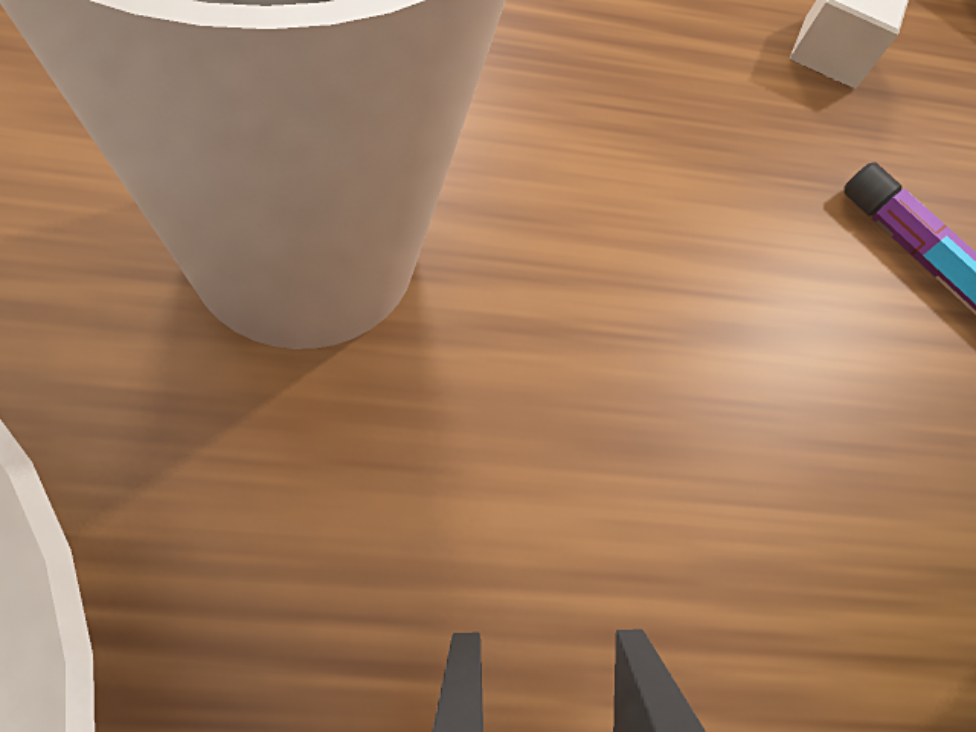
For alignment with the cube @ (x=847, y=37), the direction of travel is right.
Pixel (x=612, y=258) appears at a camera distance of 0.172 metres.
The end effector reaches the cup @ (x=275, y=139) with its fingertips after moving 0.033 metres to the left, 0.075 metres up and 0.010 metres back.
